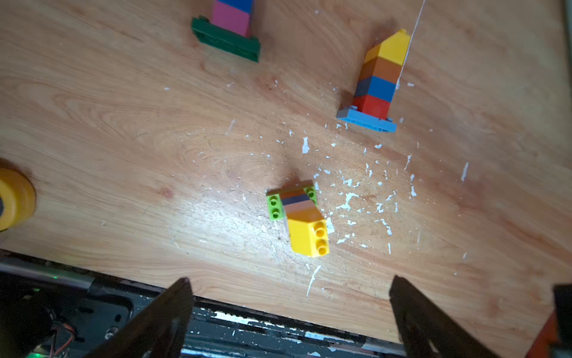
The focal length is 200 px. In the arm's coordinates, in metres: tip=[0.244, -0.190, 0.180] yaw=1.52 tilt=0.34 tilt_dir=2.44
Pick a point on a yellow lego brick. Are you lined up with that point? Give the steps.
Yellow lego brick: at (307, 223)
Where the gripper would land: (261, 188)
Error right in the picture ≈ 0.031 m
Error up in the picture ≈ -0.004 m
Picture right, in the arm's axes = (cos(yaw), sin(yaw)) = (cos(1.52), sin(1.52)) = (0.051, 0.999)
Picture up, in the arm's axes = (-sin(yaw), cos(yaw)) = (-0.999, 0.051)
Move = error right * picture right + error up * picture up = 0.031 * (0.051, 0.999) + (-0.004) * (-0.999, 0.051) = (0.006, 0.031) m
Goal = tip + move = (0.244, -0.190) + (0.006, 0.031) = (0.250, -0.159) m
Distance to move = sqrt(0.006^2 + 0.031^2) = 0.032 m
Lined up (within 0.02 m)? 0.032 >= 0.02, so no
